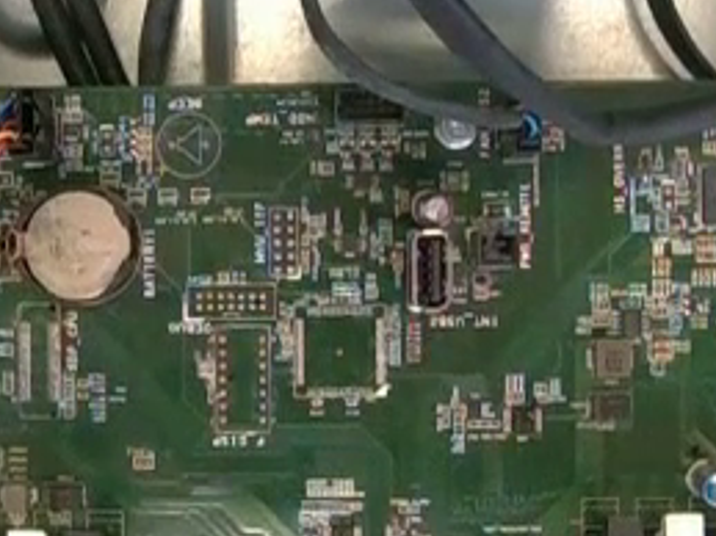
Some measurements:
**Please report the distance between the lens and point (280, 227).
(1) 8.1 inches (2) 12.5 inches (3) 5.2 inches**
(1)

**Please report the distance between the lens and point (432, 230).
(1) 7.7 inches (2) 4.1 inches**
(1)

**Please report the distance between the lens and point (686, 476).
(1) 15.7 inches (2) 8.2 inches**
(2)

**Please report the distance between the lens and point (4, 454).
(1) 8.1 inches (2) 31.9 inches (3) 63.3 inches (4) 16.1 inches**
(1)

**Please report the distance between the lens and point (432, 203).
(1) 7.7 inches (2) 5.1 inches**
(1)

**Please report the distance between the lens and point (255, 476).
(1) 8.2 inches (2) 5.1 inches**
(1)

